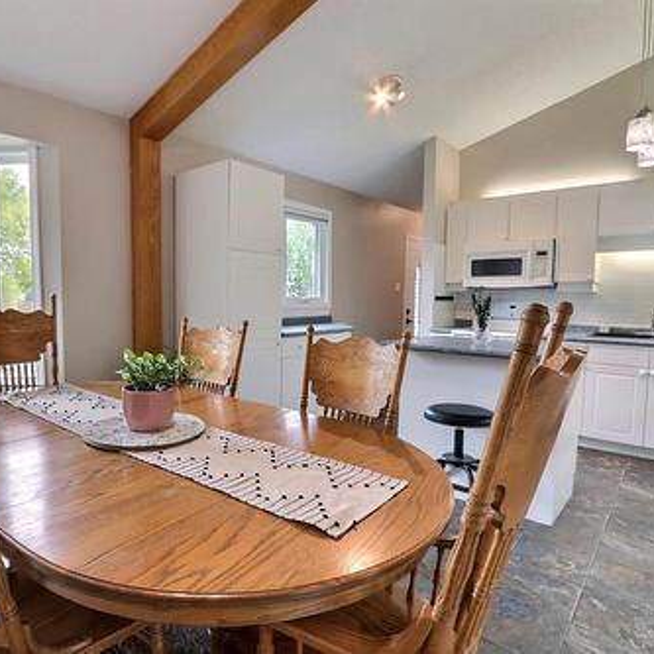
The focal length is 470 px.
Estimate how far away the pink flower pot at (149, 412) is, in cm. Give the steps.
Edges: (122, 410), (175, 410)
Actual span ≈ 15.4 cm
Span in pixels = 175 - 122 = 53 px
Distance = focal length × actual span / span in pixels = 470 × 15.4 / 53 = 136.6 cm
